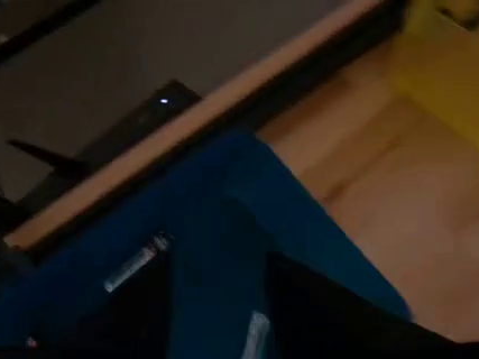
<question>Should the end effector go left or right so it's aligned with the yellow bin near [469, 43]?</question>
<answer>Aligning the TCP with the yellow bin near [469, 43] requires a shift to the right.</answer>
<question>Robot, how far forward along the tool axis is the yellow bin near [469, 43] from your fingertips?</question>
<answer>Measured along the approach axis, the fingertips are short of the yellow bin near [469, 43] by 11.6 centimetres.</answer>
